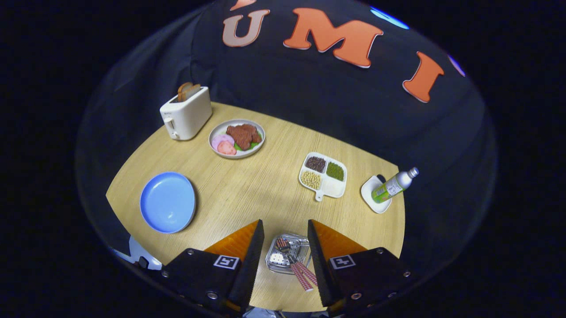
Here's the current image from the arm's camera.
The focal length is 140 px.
Query: is the spot at (398,98) behind the holder near (287,261) depth-wise
Result: yes
Query: What's the camera depth reading for the spot at (166,141)?
Result: 44.8 cm
Query: The holder near (287,261) is how far from the empty plate near (168,202)?
Result: 36.4 cm
Query: What's the camera depth reading for the empty plate near (168,202)?
Result: 29.6 cm
